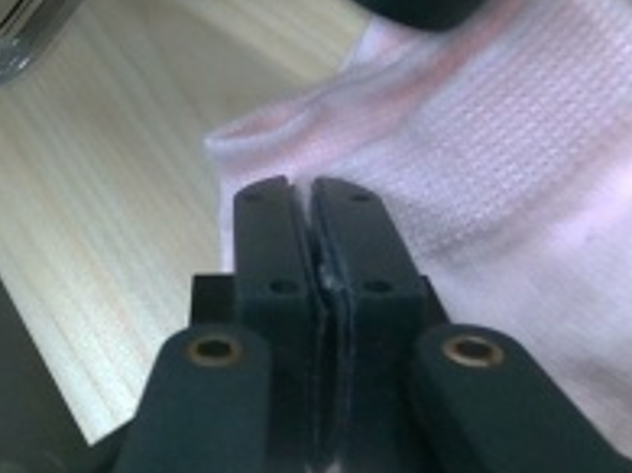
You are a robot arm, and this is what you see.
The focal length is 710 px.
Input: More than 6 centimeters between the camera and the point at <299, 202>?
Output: Yes.
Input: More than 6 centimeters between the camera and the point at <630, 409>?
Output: Yes.
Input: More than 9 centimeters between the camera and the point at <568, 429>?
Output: No.
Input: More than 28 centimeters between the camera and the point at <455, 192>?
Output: No.
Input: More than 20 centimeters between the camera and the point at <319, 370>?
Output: No.
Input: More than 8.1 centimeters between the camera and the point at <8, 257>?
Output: Yes.
